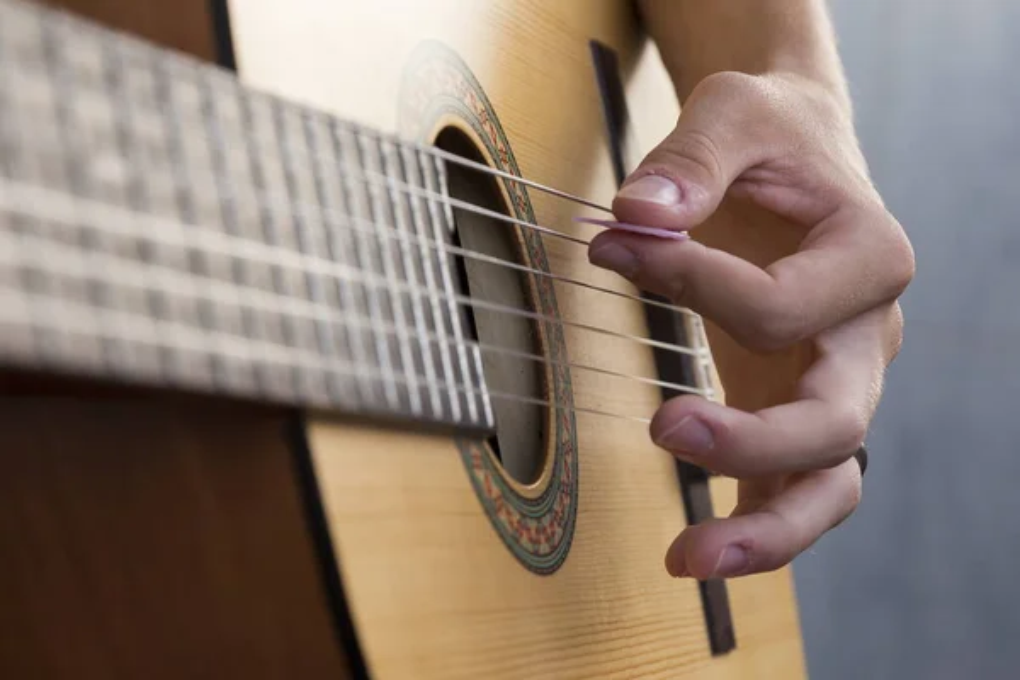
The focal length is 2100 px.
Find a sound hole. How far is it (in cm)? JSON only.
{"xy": [500, 325], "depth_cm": 48.7}
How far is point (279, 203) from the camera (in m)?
0.38
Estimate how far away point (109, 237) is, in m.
0.35
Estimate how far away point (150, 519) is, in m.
0.38
